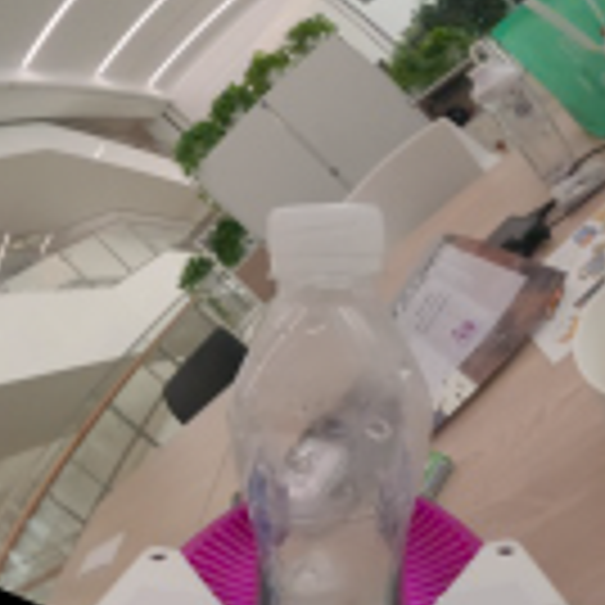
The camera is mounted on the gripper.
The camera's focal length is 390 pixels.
From where the picture was taken, the surface at 60,372 is about 2.95 metres away.
From the lens, the surface at 182,440 is about 1.18 metres away.
As the crow flies, the surface at 56,399 to the surface at 60,372 is 0.40 metres.
In camera coordinates, the surface at 15,471 has a depth of 2.95 metres.
Given the surface at 417,196 and the surface at 440,74, the farther one from the lens is the surface at 440,74.
Of the surface at 56,399 and the surface at 318,69, the camera is farther from the surface at 56,399.
The segment joining the surface at 440,74 and the surface at 417,196 has a length of 2.22 metres.
